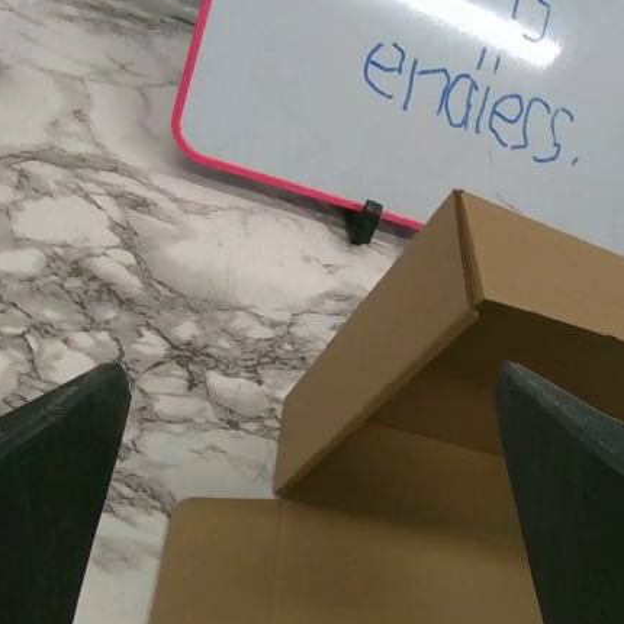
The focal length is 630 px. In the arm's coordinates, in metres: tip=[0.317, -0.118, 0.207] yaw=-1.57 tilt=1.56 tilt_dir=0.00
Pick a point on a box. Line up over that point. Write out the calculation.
Box: at (382, 555)
Going straight down, the gripper lands at: (129, 584)
Offset right in the image ≈ 0.131 m
Offset up in the image ≈ 0.031 m
Image right, in the arm's axes = (cos(yaw), sin(yaw)) = (cos(-1.57), sin(-1.57)) = (0.001, -1.000)
Image up, in the arm's axes = (-sin(yaw), cos(yaw)) = (1.000, 0.001)
Move = offset right × image right + offset up × image up = 0.131 × (0.001, -1.000) + 0.031 × (1.000, 0.001) = (0.031, -0.131) m
Target = tip + move = (0.317, -0.118) + (0.031, -0.131) = (0.348, -0.249) m
Length of the move = √(0.031² + (-0.131)²) = 0.135 m
Lined up already (within 0.02 m)? 0.135 ≥ 0.02, so no
